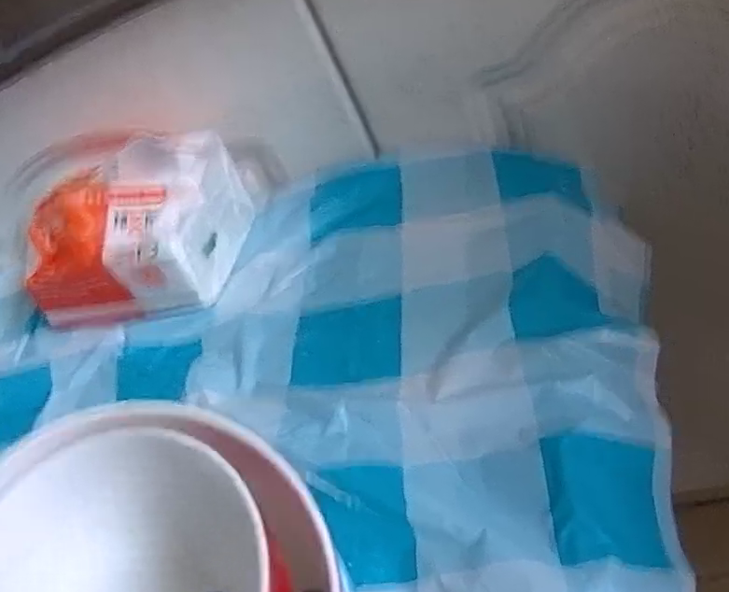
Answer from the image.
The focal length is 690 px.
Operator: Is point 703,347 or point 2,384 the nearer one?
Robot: point 2,384
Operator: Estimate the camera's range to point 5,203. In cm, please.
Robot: 44.2 cm
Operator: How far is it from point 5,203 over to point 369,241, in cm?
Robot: 26.6 cm
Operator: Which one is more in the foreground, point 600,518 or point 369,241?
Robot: point 600,518
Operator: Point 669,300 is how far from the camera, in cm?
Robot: 47.9 cm
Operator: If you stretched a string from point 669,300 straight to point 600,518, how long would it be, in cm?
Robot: 31.1 cm
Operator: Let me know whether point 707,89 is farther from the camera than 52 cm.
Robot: no
